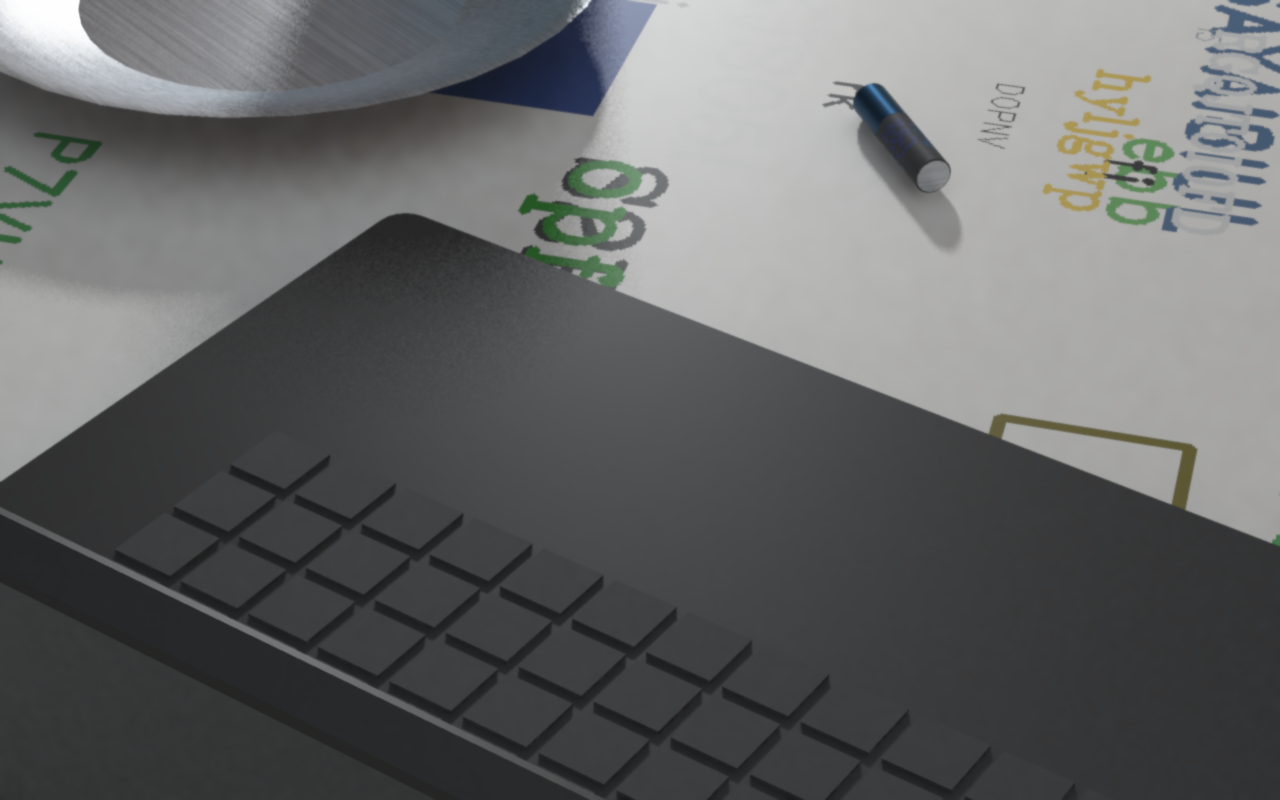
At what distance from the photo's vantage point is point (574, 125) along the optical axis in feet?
2.683

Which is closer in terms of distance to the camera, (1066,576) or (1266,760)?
(1266,760)

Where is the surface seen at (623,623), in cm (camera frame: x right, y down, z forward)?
(-0.3, 4.7, 62.1)

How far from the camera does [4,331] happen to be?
2.401ft

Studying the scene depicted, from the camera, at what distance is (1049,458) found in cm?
67.2

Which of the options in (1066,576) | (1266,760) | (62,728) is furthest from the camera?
(1066,576)

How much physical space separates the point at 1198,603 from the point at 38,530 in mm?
348

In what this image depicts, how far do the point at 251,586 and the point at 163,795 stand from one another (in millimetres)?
239

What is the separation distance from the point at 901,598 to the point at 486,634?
0.293 feet

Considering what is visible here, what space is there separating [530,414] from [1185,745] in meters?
0.176

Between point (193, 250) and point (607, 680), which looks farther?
point (193, 250)

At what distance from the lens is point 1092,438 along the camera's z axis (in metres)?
0.699

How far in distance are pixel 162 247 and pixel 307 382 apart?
91 mm

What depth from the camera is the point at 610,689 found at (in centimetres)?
60.4

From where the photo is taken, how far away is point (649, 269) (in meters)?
0.758

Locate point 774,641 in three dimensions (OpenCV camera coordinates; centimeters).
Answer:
(2.8, 5.1, 61.8)

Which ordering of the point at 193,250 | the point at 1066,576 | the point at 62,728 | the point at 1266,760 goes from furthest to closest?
1. the point at 193,250
2. the point at 1066,576
3. the point at 1266,760
4. the point at 62,728

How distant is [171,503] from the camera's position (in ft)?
2.150

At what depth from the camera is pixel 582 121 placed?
82.0 centimetres

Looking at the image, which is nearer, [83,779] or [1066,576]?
[83,779]

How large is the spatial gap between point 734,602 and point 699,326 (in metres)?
0.106

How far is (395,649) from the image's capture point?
0.613 metres

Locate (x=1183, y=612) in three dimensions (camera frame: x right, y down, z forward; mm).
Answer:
(116, 45, 627)
